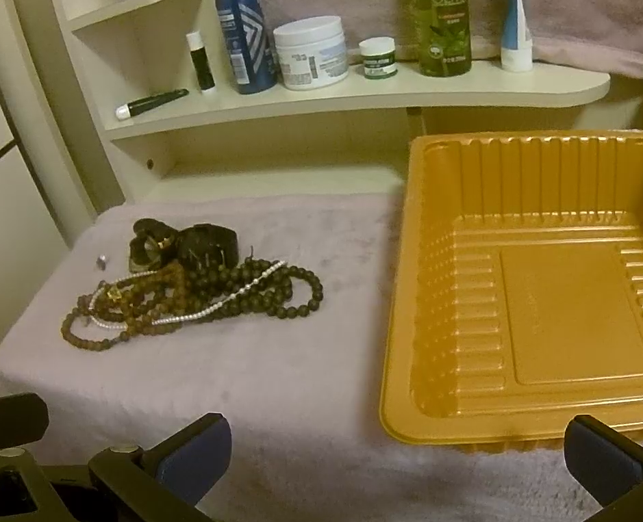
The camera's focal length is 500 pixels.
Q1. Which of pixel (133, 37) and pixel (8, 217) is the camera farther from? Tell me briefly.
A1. Pixel (8, 217).

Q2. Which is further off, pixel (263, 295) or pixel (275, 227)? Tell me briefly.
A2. Farther: pixel (275, 227)

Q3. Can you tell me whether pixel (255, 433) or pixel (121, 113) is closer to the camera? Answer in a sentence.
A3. It's pixel (255, 433).

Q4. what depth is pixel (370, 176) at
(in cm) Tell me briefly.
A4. Somewhere near 49.9 cm.

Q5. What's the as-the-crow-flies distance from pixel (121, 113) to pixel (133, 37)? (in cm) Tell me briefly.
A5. Roughly 10.0 cm in a straight line.

